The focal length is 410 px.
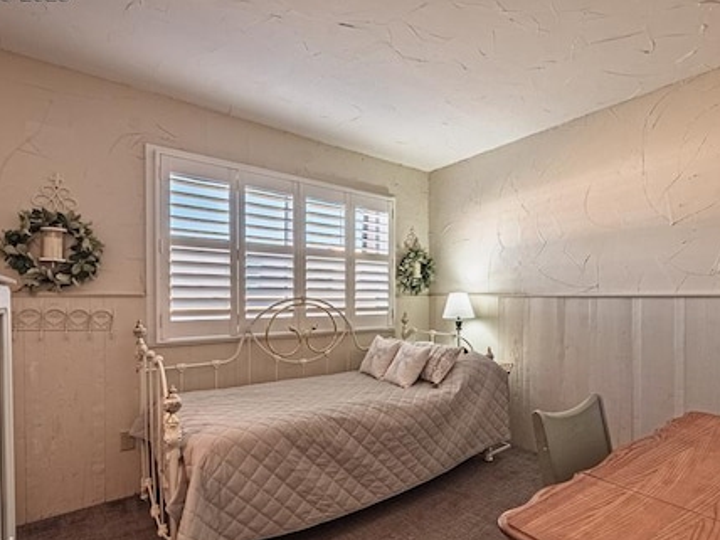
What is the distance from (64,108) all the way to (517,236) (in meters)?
3.14

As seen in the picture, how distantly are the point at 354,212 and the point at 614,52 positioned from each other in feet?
7.17

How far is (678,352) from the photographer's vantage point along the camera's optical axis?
228 centimetres

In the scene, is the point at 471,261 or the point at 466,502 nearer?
the point at 466,502

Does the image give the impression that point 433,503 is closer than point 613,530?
No

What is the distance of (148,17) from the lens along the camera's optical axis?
214 centimetres

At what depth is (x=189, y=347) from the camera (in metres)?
2.86

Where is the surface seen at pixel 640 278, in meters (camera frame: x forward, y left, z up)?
(2.52, -1.87, -0.06)

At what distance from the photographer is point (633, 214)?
2581 millimetres

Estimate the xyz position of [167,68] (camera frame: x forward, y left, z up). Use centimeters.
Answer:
(257, 108, 114)

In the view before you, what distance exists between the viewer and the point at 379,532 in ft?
6.63

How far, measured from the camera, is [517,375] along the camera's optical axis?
10.5ft

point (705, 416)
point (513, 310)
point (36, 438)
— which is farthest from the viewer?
point (513, 310)

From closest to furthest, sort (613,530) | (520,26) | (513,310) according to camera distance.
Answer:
(613,530) → (520,26) → (513,310)

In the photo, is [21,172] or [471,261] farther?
[471,261]

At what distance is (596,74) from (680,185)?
85 cm

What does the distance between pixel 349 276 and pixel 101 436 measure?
2033 millimetres

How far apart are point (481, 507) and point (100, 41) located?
3.27 m

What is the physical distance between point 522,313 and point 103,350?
2933 mm

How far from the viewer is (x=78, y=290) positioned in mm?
2545

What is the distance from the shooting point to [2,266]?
94.8 inches

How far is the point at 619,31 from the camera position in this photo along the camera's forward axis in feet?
6.53

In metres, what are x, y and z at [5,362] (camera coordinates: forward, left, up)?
(1.22, 0.96, -0.26)
